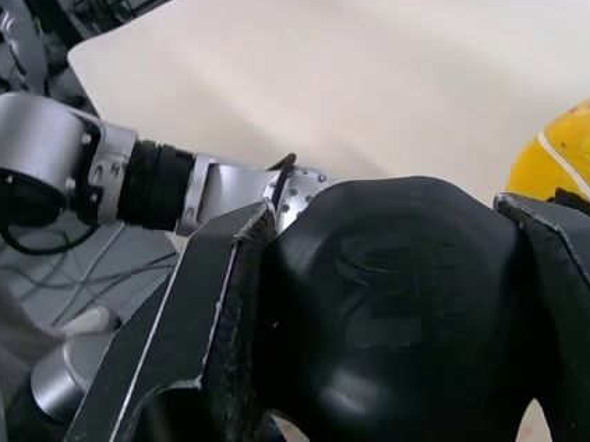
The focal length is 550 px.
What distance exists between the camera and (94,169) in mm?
350

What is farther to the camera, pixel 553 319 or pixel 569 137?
pixel 569 137

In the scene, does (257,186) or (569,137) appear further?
(257,186)

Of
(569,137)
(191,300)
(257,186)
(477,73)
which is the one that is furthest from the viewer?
(477,73)

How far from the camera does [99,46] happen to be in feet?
2.439

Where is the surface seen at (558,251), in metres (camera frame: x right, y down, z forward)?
(0.036, 0.004, 0.073)

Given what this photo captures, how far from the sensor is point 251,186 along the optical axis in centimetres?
37.6

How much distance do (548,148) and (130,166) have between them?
25.9 cm

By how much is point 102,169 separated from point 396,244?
12.07 inches

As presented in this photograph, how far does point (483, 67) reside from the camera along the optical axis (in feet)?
1.696

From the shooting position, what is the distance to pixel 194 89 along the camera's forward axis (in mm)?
623

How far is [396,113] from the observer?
0.512 meters

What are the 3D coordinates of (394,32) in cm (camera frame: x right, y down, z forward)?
(10.9, -20.7, 58.7)

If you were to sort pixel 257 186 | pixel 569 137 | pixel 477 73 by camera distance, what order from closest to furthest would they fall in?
pixel 569 137
pixel 257 186
pixel 477 73

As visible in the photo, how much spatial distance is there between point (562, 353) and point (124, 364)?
0.180 ft

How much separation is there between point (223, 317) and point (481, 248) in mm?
37

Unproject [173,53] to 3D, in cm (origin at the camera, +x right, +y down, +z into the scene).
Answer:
(-15.0, -20.9, 68.1)

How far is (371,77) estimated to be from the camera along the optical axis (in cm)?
55.4

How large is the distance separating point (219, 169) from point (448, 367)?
1.044ft

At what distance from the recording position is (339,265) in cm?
7.8

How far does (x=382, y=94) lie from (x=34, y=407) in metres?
0.424

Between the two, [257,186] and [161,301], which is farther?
[257,186]

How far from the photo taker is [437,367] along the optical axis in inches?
2.77
